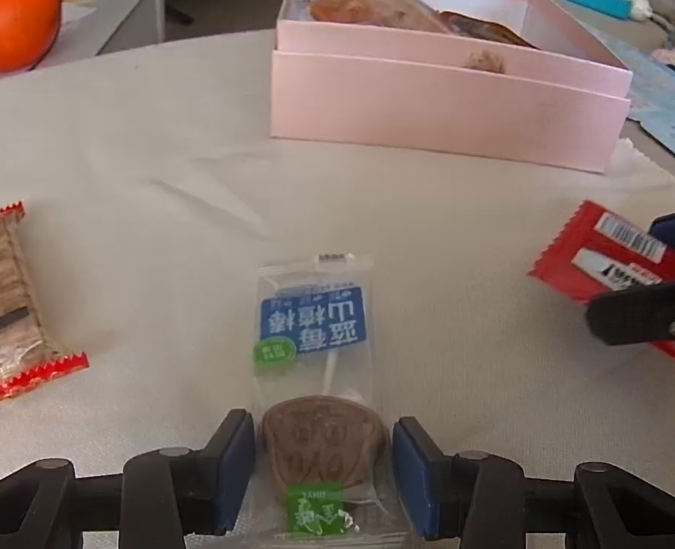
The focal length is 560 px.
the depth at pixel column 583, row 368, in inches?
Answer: That's 7.6in.
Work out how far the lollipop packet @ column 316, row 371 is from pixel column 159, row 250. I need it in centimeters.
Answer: Close to 8.7cm.
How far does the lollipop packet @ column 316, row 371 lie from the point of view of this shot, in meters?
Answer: 0.176m.
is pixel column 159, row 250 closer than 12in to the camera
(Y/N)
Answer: Y
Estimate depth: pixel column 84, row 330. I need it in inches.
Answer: 7.2in or so.
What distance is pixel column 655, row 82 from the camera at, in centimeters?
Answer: Around 68.6cm.
